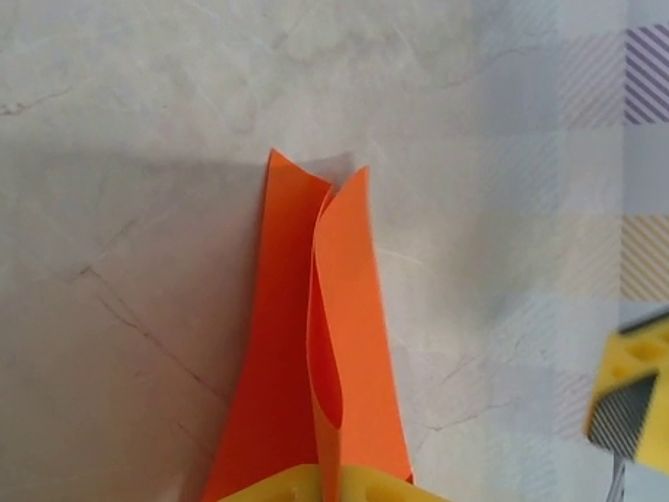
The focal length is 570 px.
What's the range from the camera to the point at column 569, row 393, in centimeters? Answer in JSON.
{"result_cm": 36.5}

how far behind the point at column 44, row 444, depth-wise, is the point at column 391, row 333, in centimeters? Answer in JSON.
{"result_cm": 8.4}

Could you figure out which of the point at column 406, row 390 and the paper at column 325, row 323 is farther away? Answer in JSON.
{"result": "point at column 406, row 390"}

